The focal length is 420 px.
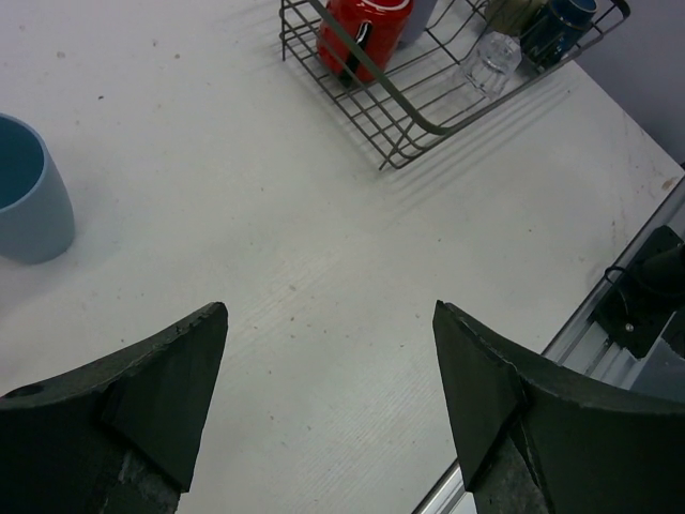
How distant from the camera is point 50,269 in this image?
0.334 metres

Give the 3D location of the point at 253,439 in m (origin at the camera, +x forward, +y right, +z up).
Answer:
(0.331, -0.077, -0.143)

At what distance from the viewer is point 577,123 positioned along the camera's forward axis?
1.965 ft

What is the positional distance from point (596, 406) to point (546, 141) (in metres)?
0.582

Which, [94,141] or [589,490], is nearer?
[589,490]

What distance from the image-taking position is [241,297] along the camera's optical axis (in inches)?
14.53

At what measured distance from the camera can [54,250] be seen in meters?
0.320

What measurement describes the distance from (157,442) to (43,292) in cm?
30.4

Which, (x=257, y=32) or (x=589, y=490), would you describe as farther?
(x=257, y=32)

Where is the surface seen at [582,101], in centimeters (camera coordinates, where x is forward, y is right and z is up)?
(62.4, 35.3, 24.0)

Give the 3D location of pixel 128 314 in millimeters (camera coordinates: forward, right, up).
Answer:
(338, -180, -44)

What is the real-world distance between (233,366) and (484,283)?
0.885 ft

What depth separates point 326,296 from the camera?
39.2 centimetres

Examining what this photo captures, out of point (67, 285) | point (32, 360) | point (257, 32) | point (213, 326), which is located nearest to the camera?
point (213, 326)

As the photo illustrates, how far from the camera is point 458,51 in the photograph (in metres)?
0.574

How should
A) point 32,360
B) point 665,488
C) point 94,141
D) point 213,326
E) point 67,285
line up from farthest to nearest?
point 94,141 > point 67,285 > point 32,360 > point 213,326 > point 665,488

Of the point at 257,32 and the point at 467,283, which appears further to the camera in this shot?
the point at 257,32

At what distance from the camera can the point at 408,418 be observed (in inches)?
14.65

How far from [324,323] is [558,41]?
0.484 m

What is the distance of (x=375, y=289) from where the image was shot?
408 mm

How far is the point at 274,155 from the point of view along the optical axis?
1.416 feet

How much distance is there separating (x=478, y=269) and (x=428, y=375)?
13.3cm

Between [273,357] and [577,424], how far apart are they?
315 mm
